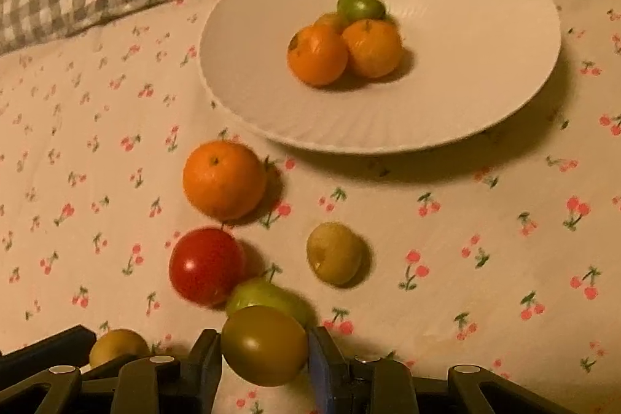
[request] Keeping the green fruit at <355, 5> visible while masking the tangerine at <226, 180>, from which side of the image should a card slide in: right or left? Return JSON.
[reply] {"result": "left"}
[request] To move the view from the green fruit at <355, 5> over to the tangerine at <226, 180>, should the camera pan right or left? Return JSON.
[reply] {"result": "left"}
